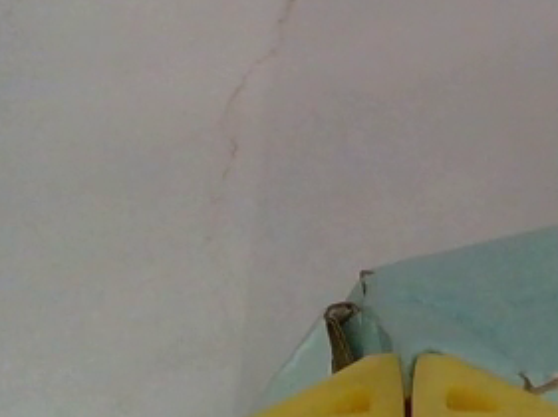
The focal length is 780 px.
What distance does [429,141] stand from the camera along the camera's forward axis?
26.8 cm

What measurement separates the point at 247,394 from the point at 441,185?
9.2cm

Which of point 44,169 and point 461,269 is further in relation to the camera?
point 44,169

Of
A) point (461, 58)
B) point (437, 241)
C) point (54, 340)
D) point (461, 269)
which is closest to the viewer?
point (461, 269)

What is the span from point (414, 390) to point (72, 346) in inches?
6.48

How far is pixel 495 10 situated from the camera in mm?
291

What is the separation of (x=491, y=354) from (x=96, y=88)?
0.190m

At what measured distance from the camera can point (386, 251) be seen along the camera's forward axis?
0.253 m

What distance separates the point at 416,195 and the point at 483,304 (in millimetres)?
158

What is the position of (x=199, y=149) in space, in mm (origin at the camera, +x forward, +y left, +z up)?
(256, 25, 19)

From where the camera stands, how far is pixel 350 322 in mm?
109

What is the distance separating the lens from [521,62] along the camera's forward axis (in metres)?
0.285

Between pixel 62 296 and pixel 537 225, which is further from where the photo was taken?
pixel 537 225

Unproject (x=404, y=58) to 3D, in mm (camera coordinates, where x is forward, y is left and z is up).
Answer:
(278, -45, 54)

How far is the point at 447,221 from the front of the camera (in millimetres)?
259

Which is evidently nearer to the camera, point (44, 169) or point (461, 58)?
point (44, 169)

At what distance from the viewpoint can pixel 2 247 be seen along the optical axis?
0.238 meters

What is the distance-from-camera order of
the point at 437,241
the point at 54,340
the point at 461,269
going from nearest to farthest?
1. the point at 461,269
2. the point at 54,340
3. the point at 437,241

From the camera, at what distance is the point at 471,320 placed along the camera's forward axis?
0.103 m

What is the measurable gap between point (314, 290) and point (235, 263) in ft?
0.084

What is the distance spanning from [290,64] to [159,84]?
0.045 metres

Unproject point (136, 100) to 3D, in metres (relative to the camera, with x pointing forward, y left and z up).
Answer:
(0.258, 0.045, 0.035)

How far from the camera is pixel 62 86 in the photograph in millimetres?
256
